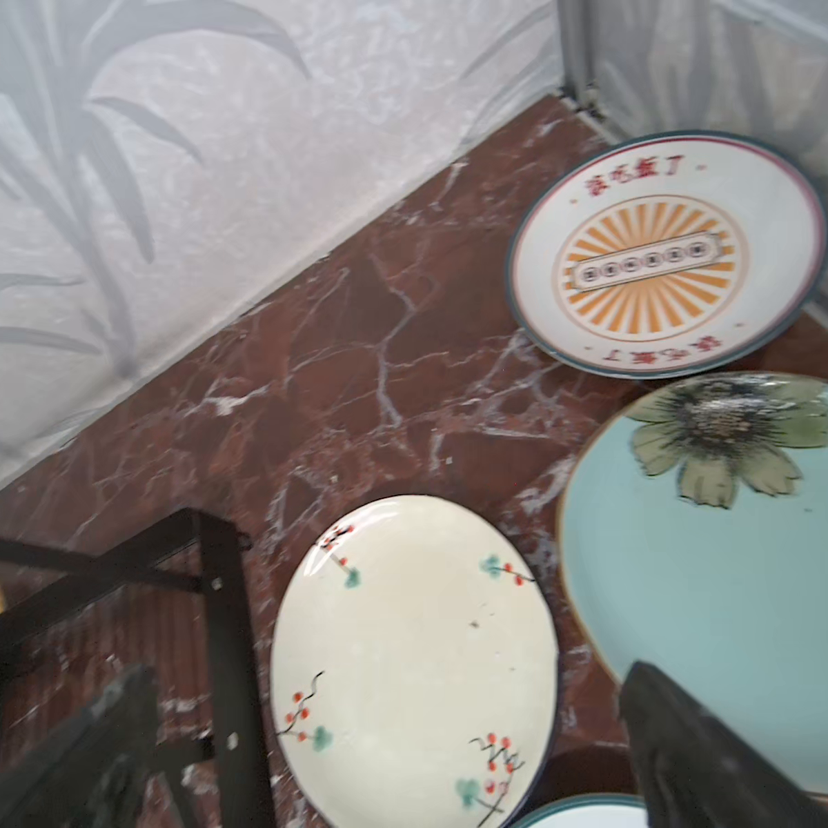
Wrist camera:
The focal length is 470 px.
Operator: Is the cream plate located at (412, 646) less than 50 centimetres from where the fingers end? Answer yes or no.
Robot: Yes.
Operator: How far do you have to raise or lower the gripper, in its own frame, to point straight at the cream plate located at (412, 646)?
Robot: Down: 18.4 centimetres.
